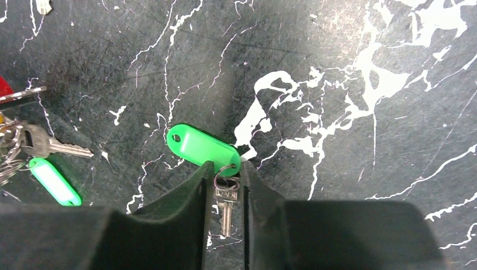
[INFO] gripper advance to level with the green tag at pixel (203, 148) (cm): 0.6
[INFO] gap fingertips the small silver key at pixel (226, 205) (cm): 3.4
[INFO] the green tag at pixel (203, 148) horizontal side vs hand: left
